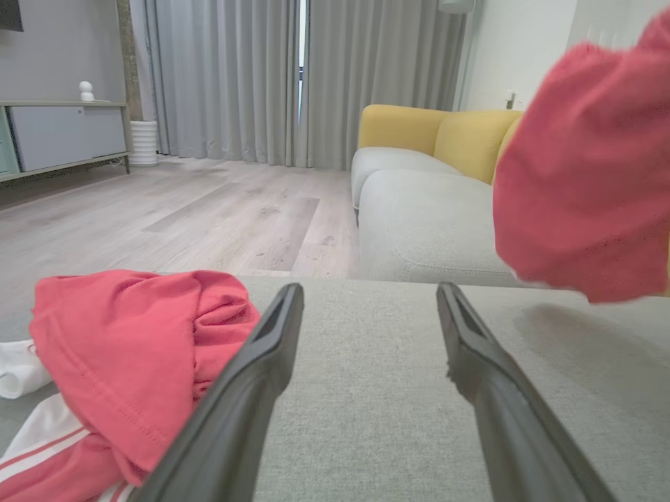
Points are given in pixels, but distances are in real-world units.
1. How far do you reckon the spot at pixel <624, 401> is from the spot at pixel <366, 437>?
Estimated: 8.1 in.
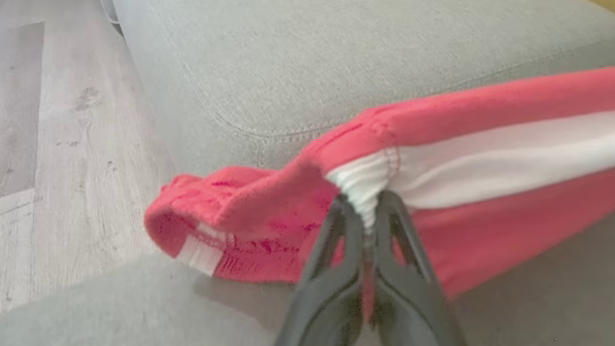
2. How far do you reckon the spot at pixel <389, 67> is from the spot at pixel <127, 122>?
Estimated: 33.3 in.
